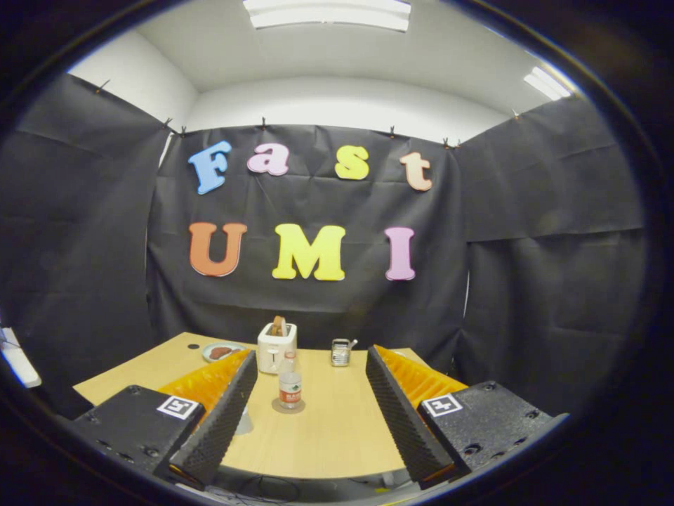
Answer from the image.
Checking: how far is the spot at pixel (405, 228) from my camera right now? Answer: around 117.6 centimetres
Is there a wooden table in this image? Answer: yep
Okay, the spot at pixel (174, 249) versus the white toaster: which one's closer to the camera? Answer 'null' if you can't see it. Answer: the white toaster
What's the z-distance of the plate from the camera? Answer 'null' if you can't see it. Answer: around 74.4 centimetres
